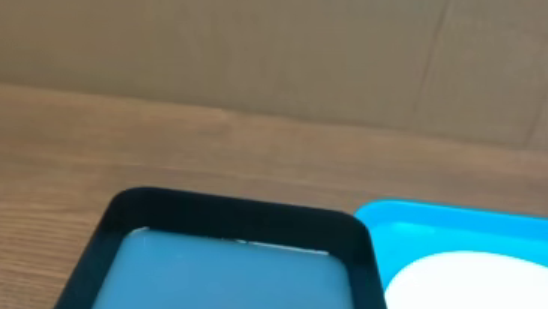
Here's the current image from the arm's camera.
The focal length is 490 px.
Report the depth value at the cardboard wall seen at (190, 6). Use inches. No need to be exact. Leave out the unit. 22
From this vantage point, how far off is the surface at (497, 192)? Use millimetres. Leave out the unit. 511
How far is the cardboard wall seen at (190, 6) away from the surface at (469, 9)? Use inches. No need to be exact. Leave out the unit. 12
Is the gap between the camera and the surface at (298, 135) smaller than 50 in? Yes
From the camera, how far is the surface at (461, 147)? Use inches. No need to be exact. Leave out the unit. 23
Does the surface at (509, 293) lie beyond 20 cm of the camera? Yes
